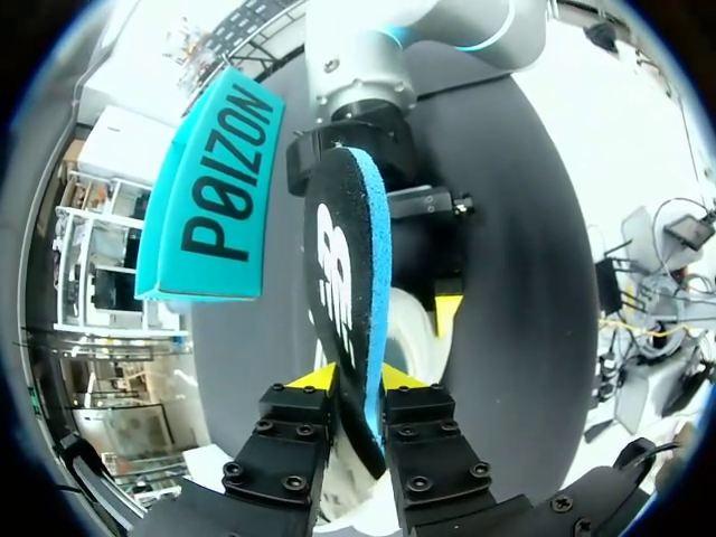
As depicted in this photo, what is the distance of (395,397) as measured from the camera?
8.0 cm

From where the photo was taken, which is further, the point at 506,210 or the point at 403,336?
the point at 506,210

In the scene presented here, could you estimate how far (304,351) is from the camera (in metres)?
0.27

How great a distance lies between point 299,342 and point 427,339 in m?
0.18

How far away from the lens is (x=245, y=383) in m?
0.33

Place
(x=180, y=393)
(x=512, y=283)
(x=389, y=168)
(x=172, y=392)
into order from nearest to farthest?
(x=389, y=168), (x=512, y=283), (x=180, y=393), (x=172, y=392)

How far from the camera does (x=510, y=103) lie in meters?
0.18

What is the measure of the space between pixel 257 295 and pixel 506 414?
34.0cm

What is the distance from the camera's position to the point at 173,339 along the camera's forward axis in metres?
2.19

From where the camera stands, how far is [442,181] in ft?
0.70

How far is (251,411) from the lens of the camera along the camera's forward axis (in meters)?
0.32

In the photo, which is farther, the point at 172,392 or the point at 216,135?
the point at 172,392

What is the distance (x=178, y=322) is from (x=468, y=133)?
2.93 metres

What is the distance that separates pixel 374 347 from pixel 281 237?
10.98 inches

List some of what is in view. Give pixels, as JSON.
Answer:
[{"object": "insole", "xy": [337, 263]}]

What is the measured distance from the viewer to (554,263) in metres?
0.15

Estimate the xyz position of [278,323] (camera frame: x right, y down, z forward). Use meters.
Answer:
(-0.109, 0.067, 0.302)

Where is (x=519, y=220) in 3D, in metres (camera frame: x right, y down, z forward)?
(0.145, -0.049, 0.174)
